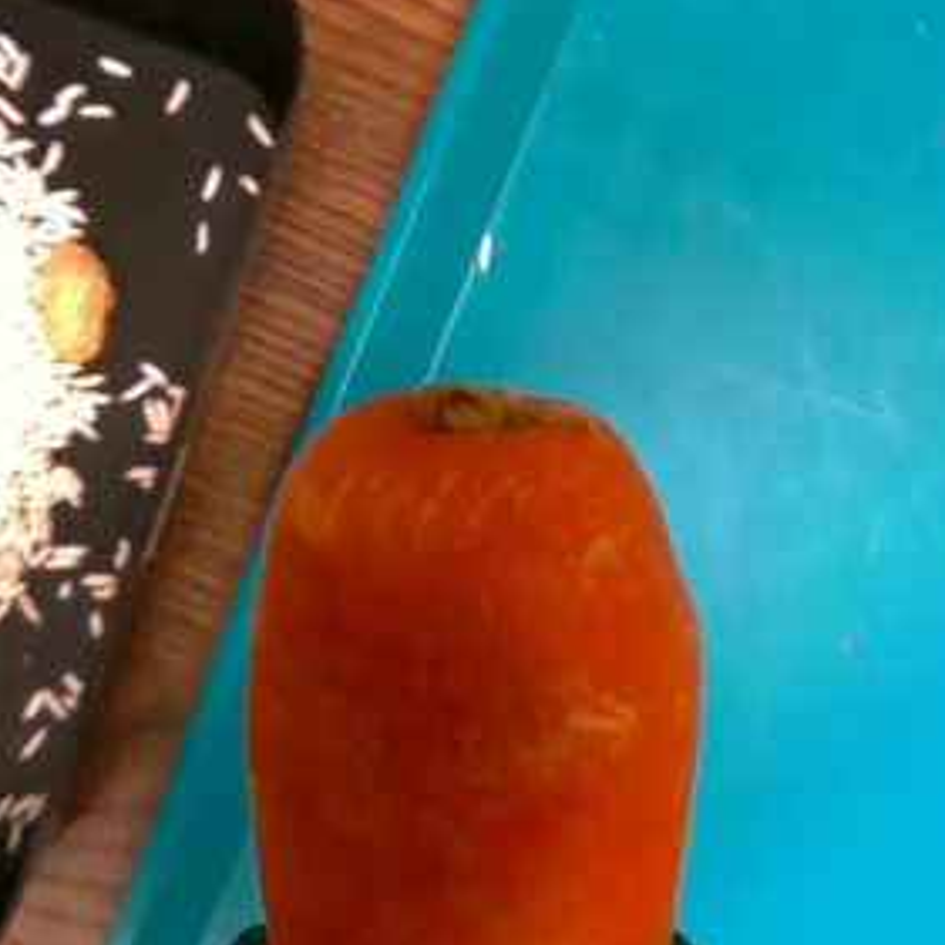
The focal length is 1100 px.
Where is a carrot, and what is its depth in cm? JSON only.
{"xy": [472, 704], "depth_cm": 6.6}
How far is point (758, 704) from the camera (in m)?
0.216
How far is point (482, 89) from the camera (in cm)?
20.2
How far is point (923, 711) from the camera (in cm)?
21.5
